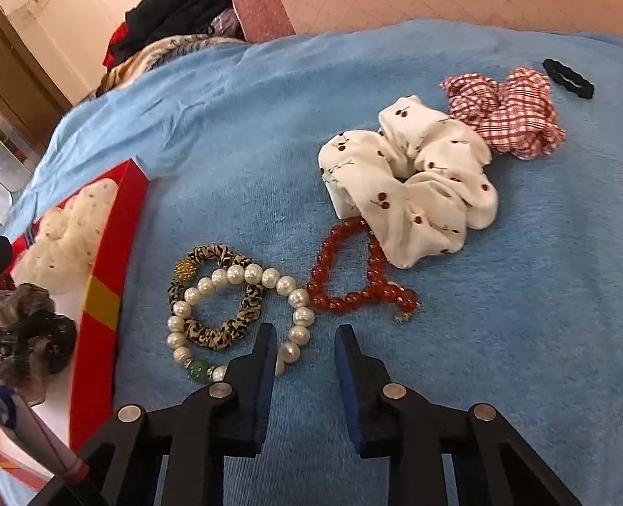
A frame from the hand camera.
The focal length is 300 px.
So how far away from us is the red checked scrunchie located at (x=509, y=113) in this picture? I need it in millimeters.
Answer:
114mm
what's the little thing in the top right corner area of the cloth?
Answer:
it's a small black hair tie.
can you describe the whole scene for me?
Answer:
a black two-fingered gripper reaches over a blue cloth with hair scrunchies and beaded bracelets laid out on it. a red box holding a few more items sits on the left. some bunched-up fabric is visible in the background.
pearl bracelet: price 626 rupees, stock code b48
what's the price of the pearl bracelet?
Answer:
626 rupees
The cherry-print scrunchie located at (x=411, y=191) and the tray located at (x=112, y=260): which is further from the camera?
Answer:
the tray
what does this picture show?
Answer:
it shows a robot-style gripper above some bracelets and hair accessories on a blue cloth, next to a red box.
